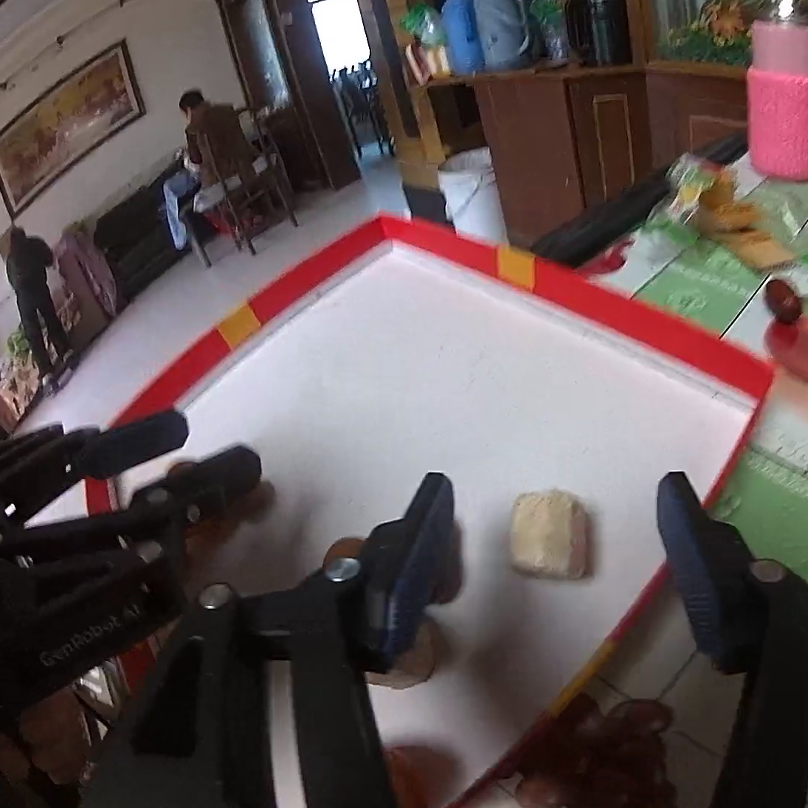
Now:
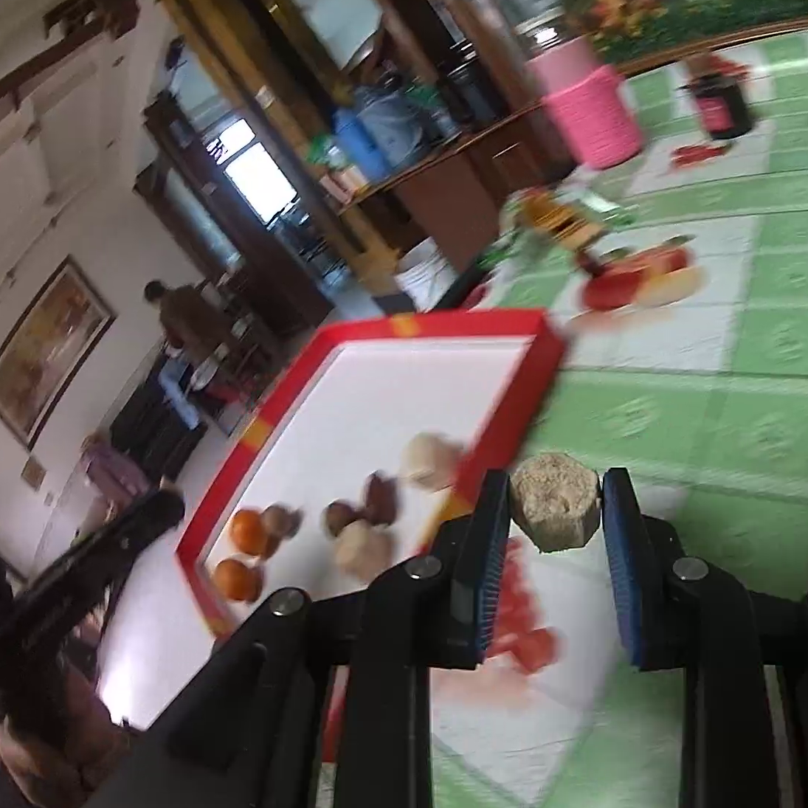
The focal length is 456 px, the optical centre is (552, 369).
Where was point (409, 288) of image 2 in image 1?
[445, 190]
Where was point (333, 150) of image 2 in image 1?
[429, 26]
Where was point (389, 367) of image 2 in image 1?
[465, 313]
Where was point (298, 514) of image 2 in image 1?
[270, 491]
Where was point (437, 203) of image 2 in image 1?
[513, 119]
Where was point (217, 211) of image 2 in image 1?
[285, 44]
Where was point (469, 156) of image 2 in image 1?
[567, 88]
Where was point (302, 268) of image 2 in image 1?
[345, 129]
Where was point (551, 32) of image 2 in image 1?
[787, 10]
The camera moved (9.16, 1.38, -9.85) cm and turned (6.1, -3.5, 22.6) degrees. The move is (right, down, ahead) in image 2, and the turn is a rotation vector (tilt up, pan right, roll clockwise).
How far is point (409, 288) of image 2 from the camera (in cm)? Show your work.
Match in image 1: (445, 190)
Lens distortion: too large to triangulate
Estimated depth ≈ 194.8 cm
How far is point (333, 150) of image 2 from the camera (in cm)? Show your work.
Match in image 1: (429, 26)
Lens distortion: too large to triangulate
Estimated depth ≈ 158.5 cm
